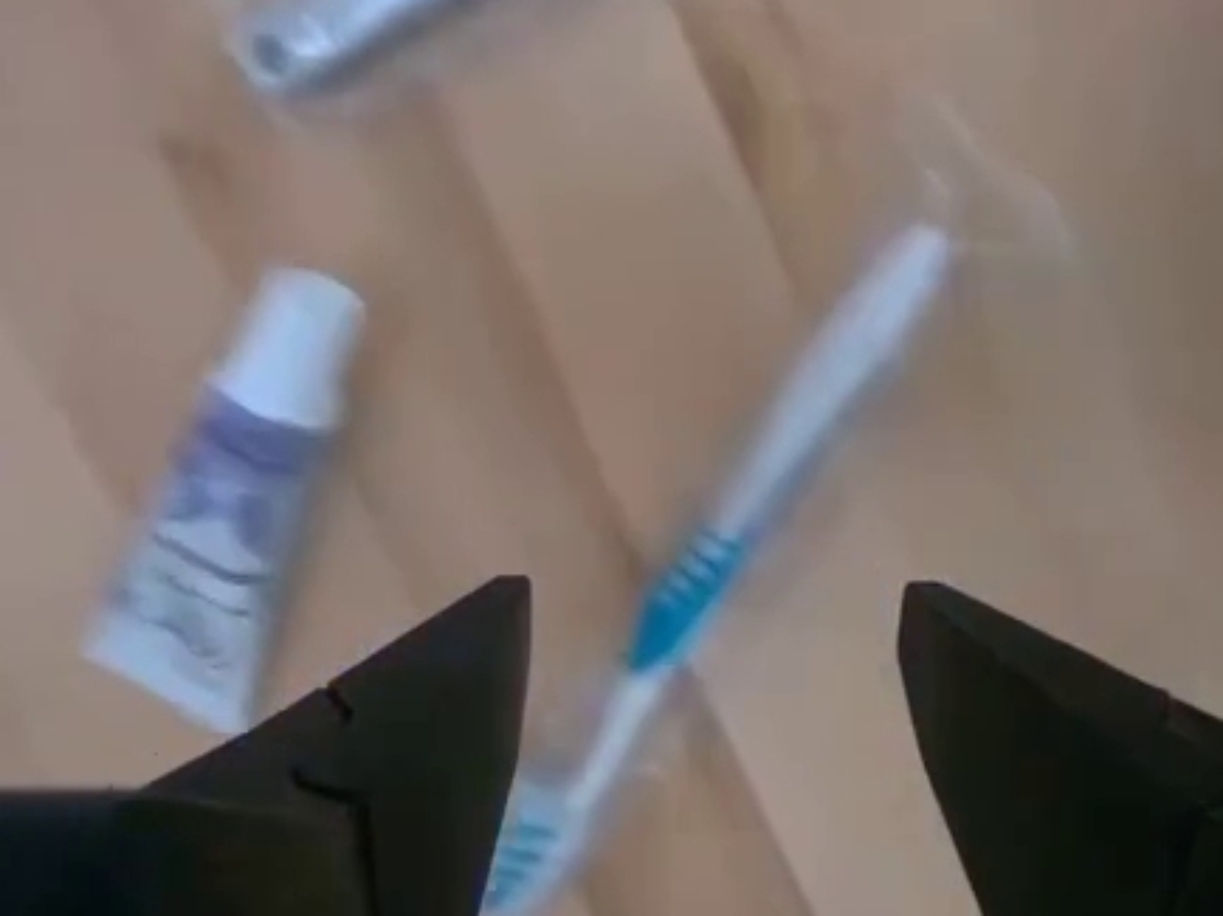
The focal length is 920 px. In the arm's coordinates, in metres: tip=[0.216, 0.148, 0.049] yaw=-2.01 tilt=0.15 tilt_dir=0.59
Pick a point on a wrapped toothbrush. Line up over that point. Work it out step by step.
Wrapped toothbrush: pixel (781, 466)
Where the gripper would land: (745, 479)
Offset right in the picture ≈ 0.006 m
Offset up in the picture ≈ 0.003 m
Picture right, in the arm's axes = (cos(yaw), sin(yaw)) = (cos(-2.01), sin(-2.01)) = (-0.425, -0.905)
Picture up, in the arm's axes = (-sin(yaw), cos(yaw)) = (0.905, -0.425)
Move = offset right · picture right + offset up · picture up = 0.006 · (-0.425, -0.905) + 0.003 · (0.905, -0.425) = (0.000, -0.007) m
Target = tip + move = (0.216, 0.148) + (0.000, -0.007) = (0.216, 0.141) m
Distance to move = √(0.000² + (-0.007)²) = 0.007 m
Lined up before the move (within 0.02 m)? 0.007 < 0.02, so yes
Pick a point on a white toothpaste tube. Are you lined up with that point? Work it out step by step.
White toothpaste tube: pixel (235, 520)
Where the gripper would land: (745, 479)
Offset right in the picture ≈ -0.088 m
Offset up in the picture ≈ -0.007 m
Picture right, in the arm's axes = (cos(yaw), sin(yaw)) = (cos(-2.01), sin(-2.01)) = (-0.425, -0.905)
Picture up, in the arm's axes = (-sin(yaw), cos(yaw)) = (0.905, -0.425)
Move = offset right · picture right + offset up · picture up = -0.088 · (-0.425, -0.905) + (-0.007) · (0.905, -0.425) = (0.031, 0.083) m
Target = tip + move = (0.216, 0.148) + (0.031, 0.083) = (0.247, 0.231) m
Distance to move = √(0.031² + 0.083²) = 0.089 m
Lined up (within 0.02 m)? 0.089 ≥ 0.02, so no
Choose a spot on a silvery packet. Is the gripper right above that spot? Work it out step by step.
Silvery packet: pixel (387, 1)
Where the gripper would land: (745, 479)
Offset right in the picture ≈ -0.058 m
Offset up in the picture ≈ 0.077 m
Picture right, in the arm's axes = (cos(yaw), sin(yaw)) = (cos(-2.01), sin(-2.01)) = (-0.425, -0.905)
Picture up, in the arm's axes = (-sin(yaw), cos(yaw)) = (0.905, -0.425)
Move = offset right · picture right + offset up · picture up = -0.058 · (-0.425, -0.905) + 0.077 · (0.905, -0.425) = (0.094, 0.020) m
Target = tip + move = (0.216, 0.148) + (0.094, 0.020) = (0.310, 0.168) m
Distance to move = √(0.094² + 0.020²) = 0.096 m
Lined up (within 0.02 m)? 0.096 ≥ 0.02, so no
